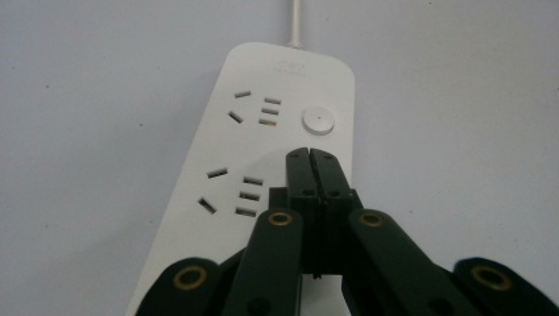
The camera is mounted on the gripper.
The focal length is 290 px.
Report the point-to-point distance between the spot at pixel (492, 30) and the spot at pixel (177, 241). (Unit: millimeters) Answer in a sentence.
Answer:
The spot at pixel (177, 241) lies at a distance from the spot at pixel (492, 30) of about 285mm.
Is a round white button visible? Return a boolean.
Answer:
true
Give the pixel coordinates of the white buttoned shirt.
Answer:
I can't tell, because I don't see any white buttoned shirt.
Depth to the spot at pixel (485, 270), please. (Unit: millimeters) Answer in a sentence.
Answer:
By my estimate, the spot at pixel (485, 270) is 58mm from the camera.
